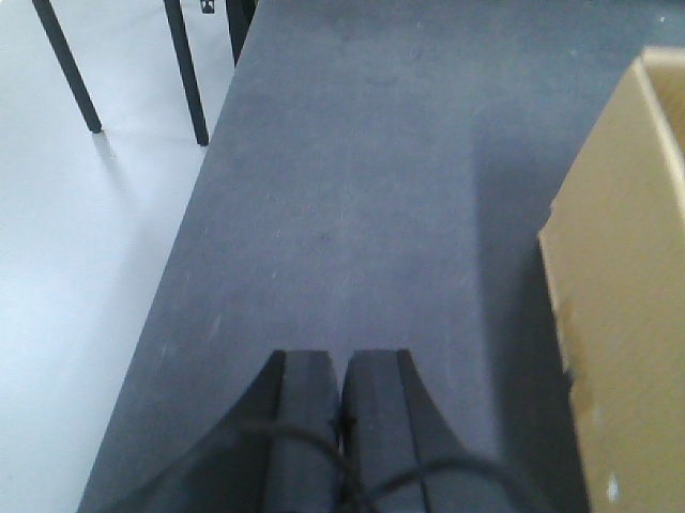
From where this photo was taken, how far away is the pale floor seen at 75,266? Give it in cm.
143.4 cm

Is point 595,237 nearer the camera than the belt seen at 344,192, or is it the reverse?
point 595,237

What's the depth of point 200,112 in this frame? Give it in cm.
163.8 cm

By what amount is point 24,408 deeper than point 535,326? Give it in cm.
76.5 cm

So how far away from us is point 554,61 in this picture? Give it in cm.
68.1 cm

